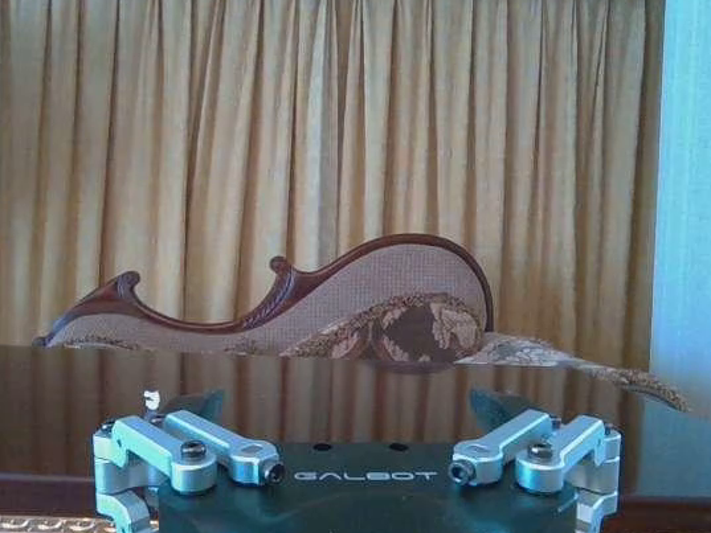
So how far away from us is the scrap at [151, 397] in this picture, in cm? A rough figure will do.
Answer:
48 cm.
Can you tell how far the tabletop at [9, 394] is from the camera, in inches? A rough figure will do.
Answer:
19 in.
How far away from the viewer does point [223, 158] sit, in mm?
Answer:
2450 mm.
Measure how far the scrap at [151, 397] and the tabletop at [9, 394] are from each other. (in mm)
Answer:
145 mm.
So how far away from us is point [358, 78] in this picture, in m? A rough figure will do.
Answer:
2.52 m.
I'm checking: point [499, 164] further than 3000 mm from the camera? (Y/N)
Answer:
N.
